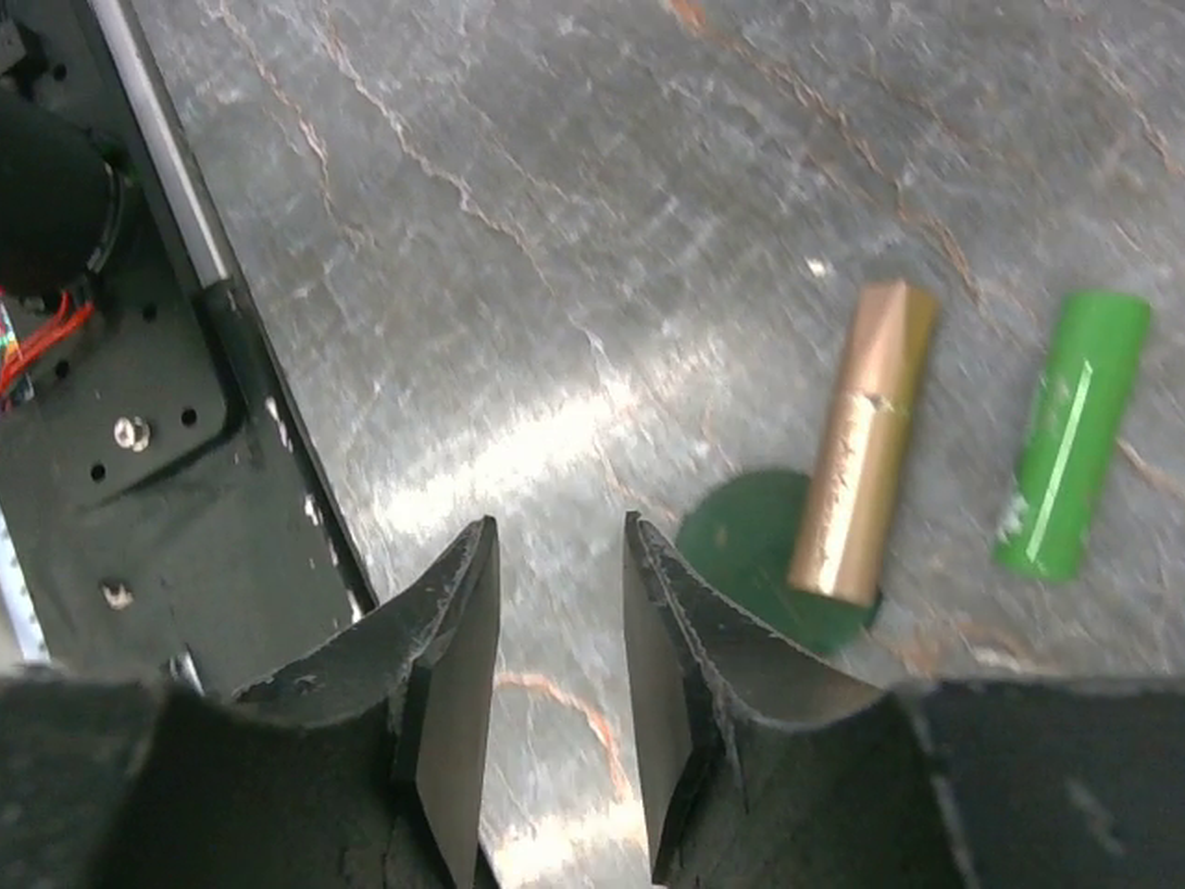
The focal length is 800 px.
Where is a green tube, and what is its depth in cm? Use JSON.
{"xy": [1104, 325], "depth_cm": 18.4}
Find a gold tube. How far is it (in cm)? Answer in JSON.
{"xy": [835, 563], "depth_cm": 18.9}
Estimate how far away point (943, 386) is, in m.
0.209
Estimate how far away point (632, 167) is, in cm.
23.5
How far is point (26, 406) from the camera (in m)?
0.282
